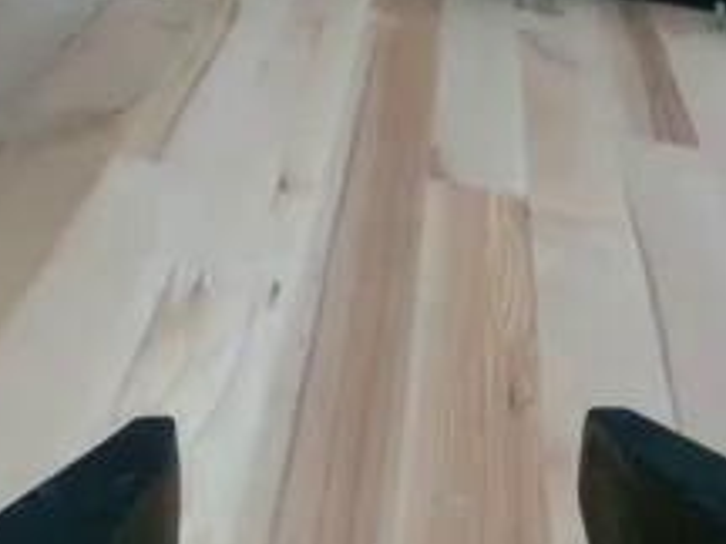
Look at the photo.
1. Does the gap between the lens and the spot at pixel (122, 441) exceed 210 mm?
No.
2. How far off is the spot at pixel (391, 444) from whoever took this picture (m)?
0.332 m.
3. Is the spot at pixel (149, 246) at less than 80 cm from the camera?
Yes.
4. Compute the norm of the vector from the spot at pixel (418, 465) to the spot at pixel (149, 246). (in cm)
13.6 cm.
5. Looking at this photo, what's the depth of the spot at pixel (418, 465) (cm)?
32.7 cm.
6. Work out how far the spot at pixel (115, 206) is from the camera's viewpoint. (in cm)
41.8 cm.
